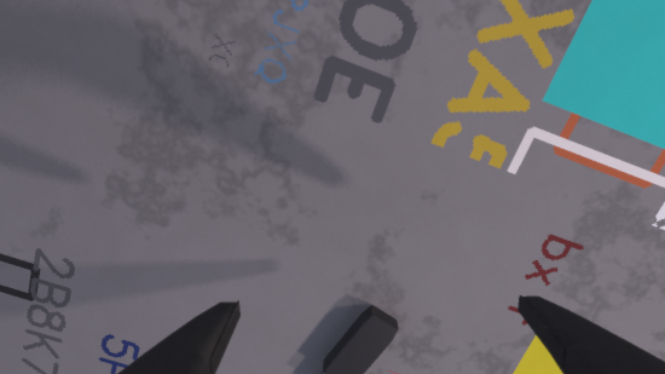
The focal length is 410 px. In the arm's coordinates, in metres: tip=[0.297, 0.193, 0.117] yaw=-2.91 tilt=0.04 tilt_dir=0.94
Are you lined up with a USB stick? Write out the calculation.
USB stick: at (356, 352)
Where the gripper would land: (374, 245)
Error right in the image: about -0.007 m
Error up in the image: about -0.047 m
Image right, in the arm's axes = (cos(yaw), sin(yaw)) = (cos(-2.91), sin(-2.91)) = (-0.973, -0.230)
Image up, in the arm's axes = (-sin(yaw), cos(yaw)) = (0.230, -0.973)
Move = error right * image right + error up * image up = -0.007 * (-0.973, -0.230) + (-0.047) * (0.230, -0.973) = (-0.004, 0.047) m
New position = tip + move = (0.297, 0.193) + (-0.004, 0.047) = (0.293, 0.240) m
Length of the move = sqrt((-0.004)^2 + 0.047^2) = 0.047 m
Lined up (within 0.02 m)? 0.047 >= 0.02, so no
